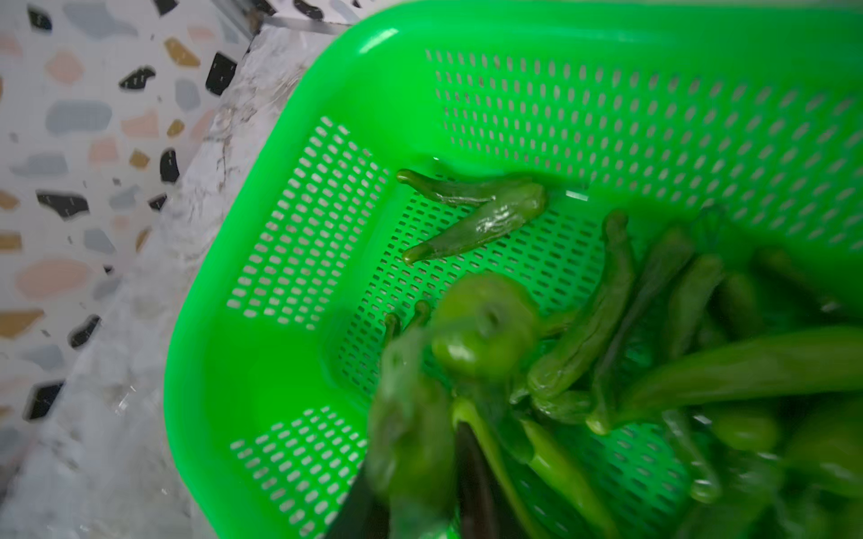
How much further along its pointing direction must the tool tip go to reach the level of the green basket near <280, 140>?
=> 0.134 m
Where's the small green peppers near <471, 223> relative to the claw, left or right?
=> right
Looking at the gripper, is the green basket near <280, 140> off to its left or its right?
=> left
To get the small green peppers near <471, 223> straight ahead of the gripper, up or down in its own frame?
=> up
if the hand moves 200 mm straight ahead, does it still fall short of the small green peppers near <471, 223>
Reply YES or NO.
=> NO
